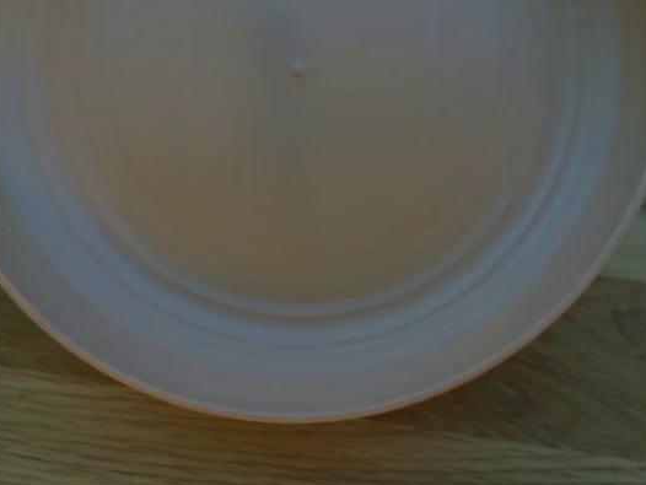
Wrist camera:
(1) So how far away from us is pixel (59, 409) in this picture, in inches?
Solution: roughly 9.4 in
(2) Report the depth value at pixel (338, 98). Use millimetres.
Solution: roughly 236 mm
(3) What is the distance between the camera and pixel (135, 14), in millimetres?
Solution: roughly 240 mm
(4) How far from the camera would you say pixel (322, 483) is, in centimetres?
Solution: roughly 22.9 cm
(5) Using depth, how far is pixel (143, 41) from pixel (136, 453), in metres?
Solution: roughly 0.132 m
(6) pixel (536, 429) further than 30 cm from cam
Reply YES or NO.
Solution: NO
